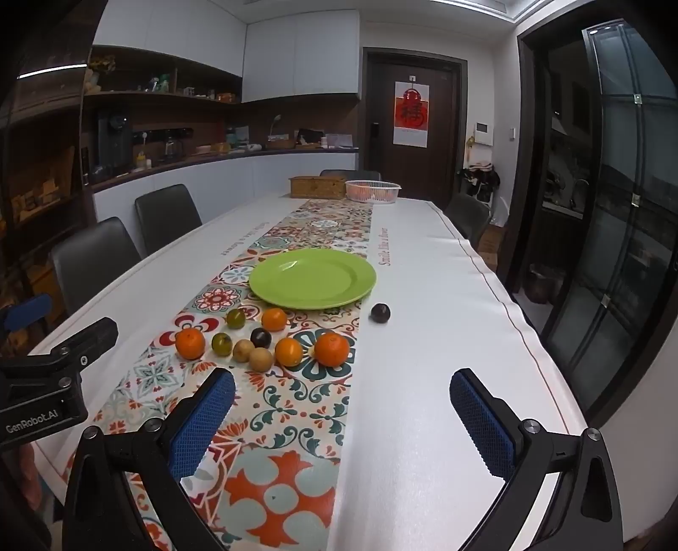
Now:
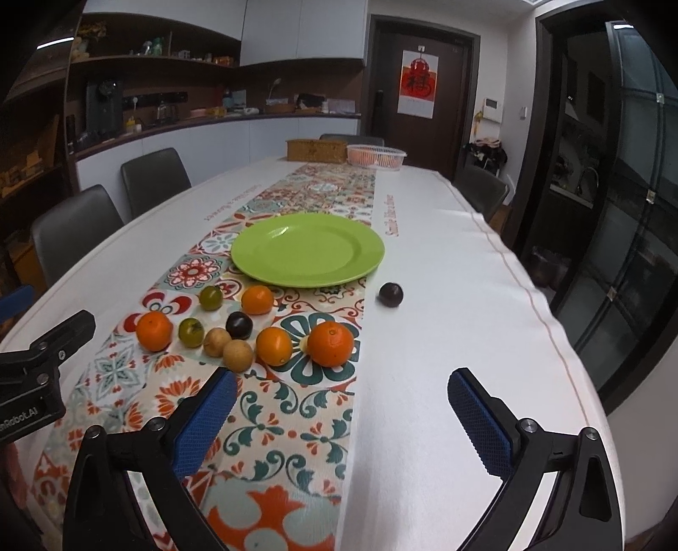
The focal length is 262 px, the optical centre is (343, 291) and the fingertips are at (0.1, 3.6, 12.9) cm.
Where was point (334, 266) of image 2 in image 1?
[334, 292]
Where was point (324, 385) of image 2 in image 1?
[327, 380]
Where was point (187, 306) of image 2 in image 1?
[216, 325]
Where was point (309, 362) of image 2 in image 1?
[316, 364]
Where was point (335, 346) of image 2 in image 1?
[334, 349]
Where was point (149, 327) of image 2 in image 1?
[187, 340]
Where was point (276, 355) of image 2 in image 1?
[290, 358]
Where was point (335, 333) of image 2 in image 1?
[335, 340]
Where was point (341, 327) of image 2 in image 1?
[339, 336]
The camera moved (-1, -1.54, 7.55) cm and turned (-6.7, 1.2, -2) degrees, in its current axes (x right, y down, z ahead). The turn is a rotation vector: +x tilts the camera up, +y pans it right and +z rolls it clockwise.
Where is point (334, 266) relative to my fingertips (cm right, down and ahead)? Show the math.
Match in image 1: (334, 292)
Lens distortion: small
Corrected for the turn = (334, 292) rotated by (6.7, -1.2, 2) degrees = (329, 261)
Shift in x = 329 - 334 = -5 px, too small to triangulate
Depth by eye ≈ 34.7 cm
Right of the camera = (x - centre x) × depth / focal length = (334 - 343) × 34.7 / 262 = -1.2 cm
Down from the camera = (y - centre y) × depth / focal length = (266 - 291) × 34.7 / 262 = -3.3 cm
Offset = (right, down, depth) - fingertips = (-1.2, -3.3, 34.7) - (0.1, 3.6, 12.9) = (-1.3, -6.9, 21.8) cm
Would the fingertips close on that exact spot? no
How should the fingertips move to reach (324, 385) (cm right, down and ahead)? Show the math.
Match in image 1: (327, 380)
Lens distortion: small
Corrected for the turn = (327, 380) rotated by (6.7, -1.2, 2) degrees = (320, 346)
Shift in y = 346 - 385 = -39 px
Pixels from centre = 346 - 291 = 55 px
Depth = (focal length × move down - pixels from centre × move ahead) / shift = (262 × (-1.54) - 55 × 7.55) / (-39) = (-403.48 - 415.25) / (-39) = -818.73 / (-39) = 21.0 cm
Right of the camera ≈ -1.6 cm
Down from the camera ≈ 7.9 cm
Offset = (right, down, depth) - fingertips = (-1.6, 7.9, 21.0) - (0.1, 3.6, 12.9) = (-1.7, 4.3, 8.1) cm
Would the fingertips close on that exact spot? no
